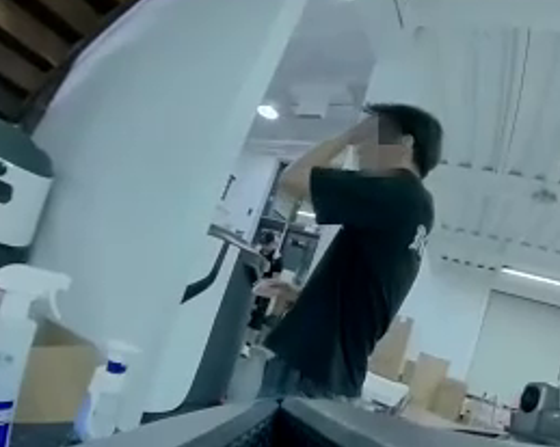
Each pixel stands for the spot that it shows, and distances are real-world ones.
What distance is there between the spot at 154,374 and the spot at 554,258? -> 5135 mm.
what is distance between the spot at 204,217 and the spot at 132,353 -> 532 mm.
If I'm looking through this camera, how far away is the spot at 132,353? -> 443 mm.
Please report the distance between the lens and the spot at 204,217. -> 930 mm.
Say the depth of the spot at 74,193. -> 1258 mm.
What's the camera's distance to the spot at 154,374? -> 844 mm.
